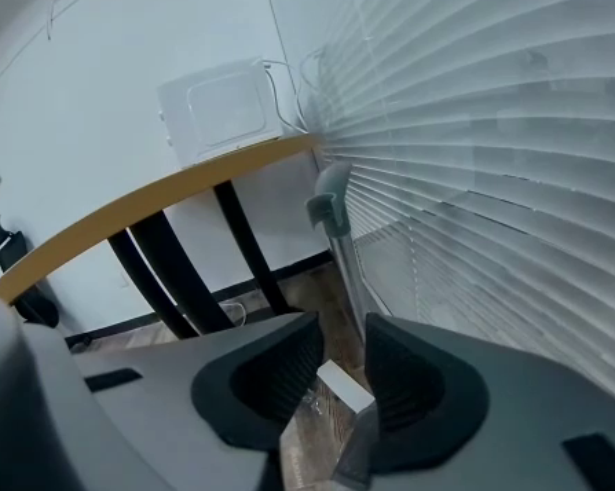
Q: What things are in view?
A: Gripper fingers, white blinds, a curved wooden edge with dark bars, a white boxy object, cables, a metal pole with a grey-green top and a wooden floor.
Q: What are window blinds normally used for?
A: Blocking light and giving privacy
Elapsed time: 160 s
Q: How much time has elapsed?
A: 160 seconds
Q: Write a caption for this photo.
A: A tilted wrist-level view of a gripper in a room with pale walls.
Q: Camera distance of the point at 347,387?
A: 63.1 centimeters.
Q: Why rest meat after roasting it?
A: To help it keep its juices
